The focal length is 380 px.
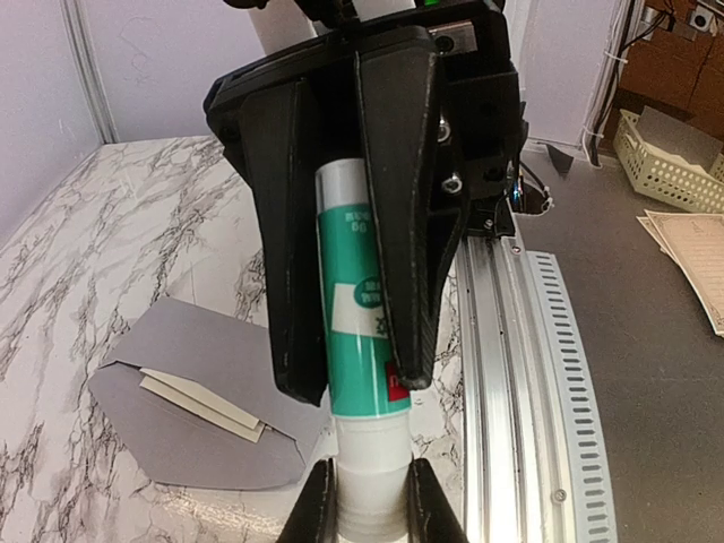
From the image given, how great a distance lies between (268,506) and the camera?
0.234m

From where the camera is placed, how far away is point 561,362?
321 mm

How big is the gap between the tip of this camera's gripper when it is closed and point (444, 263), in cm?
6.3

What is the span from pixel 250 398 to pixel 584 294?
356 millimetres

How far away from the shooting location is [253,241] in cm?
42.6

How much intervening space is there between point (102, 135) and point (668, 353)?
1.068 meters

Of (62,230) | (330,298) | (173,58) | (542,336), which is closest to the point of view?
(330,298)

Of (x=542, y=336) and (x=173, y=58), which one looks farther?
(x=173, y=58)

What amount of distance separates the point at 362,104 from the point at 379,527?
0.101m

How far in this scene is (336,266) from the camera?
8.4 cm

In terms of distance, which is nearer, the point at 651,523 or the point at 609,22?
the point at 651,523

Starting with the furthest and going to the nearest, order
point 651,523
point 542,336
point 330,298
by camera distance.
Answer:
point 542,336
point 651,523
point 330,298

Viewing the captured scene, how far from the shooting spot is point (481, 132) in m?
0.121

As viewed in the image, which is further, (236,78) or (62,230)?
(62,230)

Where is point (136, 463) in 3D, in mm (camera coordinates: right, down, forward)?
(-189, 149, 246)

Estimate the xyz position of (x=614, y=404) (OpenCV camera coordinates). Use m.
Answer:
(0.225, 0.115, 0.288)

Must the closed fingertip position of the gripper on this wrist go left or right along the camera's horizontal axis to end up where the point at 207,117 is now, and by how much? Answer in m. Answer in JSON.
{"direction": "left", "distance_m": 0.052}

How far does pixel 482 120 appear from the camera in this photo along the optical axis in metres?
0.117

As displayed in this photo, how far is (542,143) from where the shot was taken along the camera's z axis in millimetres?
623

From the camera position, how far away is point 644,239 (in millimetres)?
451

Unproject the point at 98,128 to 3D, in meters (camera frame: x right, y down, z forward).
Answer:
(-0.603, -0.337, 0.660)

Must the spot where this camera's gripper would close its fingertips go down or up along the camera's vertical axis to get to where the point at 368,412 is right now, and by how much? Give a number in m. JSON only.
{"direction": "up", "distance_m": 0.025}

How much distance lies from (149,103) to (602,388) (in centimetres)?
89.2

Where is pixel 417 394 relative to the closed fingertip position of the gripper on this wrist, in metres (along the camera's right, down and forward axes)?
(0.039, 0.040, 0.207)

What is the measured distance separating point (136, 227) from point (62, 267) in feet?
0.393

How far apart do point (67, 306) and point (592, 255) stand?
0.643m

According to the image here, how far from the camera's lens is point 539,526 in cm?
22.1
